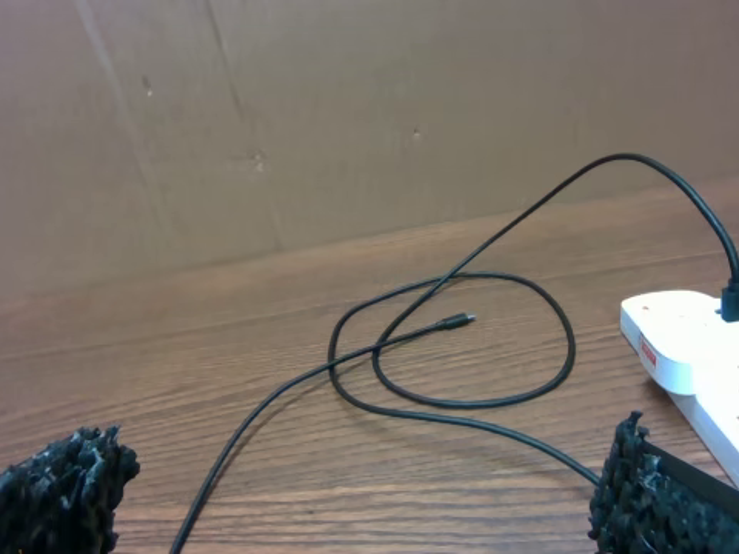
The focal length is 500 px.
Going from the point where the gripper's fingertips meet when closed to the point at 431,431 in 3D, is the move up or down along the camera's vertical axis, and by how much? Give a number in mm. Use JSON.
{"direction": "down", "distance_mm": 67}

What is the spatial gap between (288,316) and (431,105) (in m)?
0.282

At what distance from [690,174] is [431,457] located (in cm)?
48.4

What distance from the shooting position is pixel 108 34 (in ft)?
1.780

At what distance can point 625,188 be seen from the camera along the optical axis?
22.94 inches

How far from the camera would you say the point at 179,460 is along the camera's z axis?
0.351 meters

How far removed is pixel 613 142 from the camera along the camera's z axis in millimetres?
564

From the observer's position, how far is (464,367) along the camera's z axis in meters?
0.376

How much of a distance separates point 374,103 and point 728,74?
1.235 feet

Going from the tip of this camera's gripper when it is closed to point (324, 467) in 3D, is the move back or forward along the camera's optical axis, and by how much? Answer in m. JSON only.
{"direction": "forward", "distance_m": 0.225}

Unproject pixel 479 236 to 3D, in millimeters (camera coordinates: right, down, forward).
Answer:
(123, -46, 562)

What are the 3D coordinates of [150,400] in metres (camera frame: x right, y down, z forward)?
(-0.186, 0.105, 0.422)

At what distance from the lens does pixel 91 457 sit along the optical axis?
0.084 meters

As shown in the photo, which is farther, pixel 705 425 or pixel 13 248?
pixel 13 248

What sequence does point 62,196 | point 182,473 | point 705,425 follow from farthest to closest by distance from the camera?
point 62,196
point 182,473
point 705,425

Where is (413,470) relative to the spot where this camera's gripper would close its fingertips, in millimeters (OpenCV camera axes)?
(28, 83, 208)

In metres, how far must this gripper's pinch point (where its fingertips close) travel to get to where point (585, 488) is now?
0.224

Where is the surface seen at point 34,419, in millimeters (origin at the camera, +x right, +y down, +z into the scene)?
(-294, 125, 433)

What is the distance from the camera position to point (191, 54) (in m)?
0.548

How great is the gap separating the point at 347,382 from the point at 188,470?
12.7 centimetres

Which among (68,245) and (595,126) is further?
(68,245)

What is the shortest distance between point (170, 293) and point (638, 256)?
0.512m

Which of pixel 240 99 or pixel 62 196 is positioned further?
pixel 62 196

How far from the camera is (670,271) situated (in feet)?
1.394

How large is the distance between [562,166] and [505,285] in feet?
0.670

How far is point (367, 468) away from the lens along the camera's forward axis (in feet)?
1.022

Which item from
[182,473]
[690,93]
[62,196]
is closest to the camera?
[182,473]
